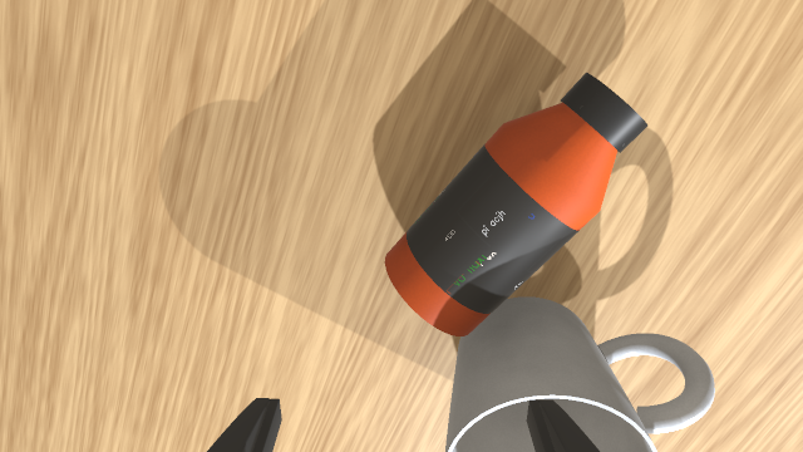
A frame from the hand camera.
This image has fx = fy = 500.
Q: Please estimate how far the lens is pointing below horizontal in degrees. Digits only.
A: 68
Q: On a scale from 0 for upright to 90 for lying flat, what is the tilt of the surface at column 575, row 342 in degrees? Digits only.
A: 4
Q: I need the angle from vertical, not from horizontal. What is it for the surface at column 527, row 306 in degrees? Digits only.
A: 5
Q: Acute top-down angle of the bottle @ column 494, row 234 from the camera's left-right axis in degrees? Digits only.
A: 51
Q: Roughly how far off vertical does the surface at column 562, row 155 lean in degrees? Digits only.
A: 56
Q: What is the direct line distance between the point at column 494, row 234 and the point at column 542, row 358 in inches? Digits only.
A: 2.1
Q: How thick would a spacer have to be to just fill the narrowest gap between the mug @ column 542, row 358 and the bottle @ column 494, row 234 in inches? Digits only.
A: 0.3
